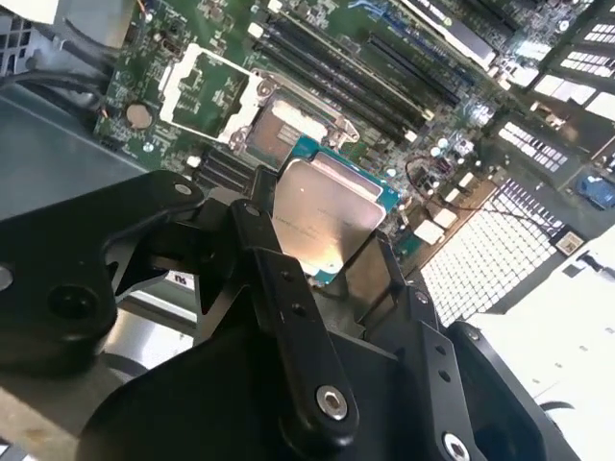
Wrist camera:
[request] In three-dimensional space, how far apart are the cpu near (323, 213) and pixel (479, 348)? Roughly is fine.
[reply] That's roughly 69mm.
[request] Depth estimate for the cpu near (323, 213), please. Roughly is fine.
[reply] 143mm or so.
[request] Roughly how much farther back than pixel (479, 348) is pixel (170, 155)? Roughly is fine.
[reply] Pixel (170, 155) is 231mm farther back.
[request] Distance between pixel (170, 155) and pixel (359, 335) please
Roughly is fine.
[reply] Close to 271mm.
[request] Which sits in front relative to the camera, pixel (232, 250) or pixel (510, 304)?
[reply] It's pixel (232, 250).
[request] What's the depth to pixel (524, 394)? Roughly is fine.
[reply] It's roughly 93mm from the lens.
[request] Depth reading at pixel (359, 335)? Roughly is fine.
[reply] It's about 124mm away.
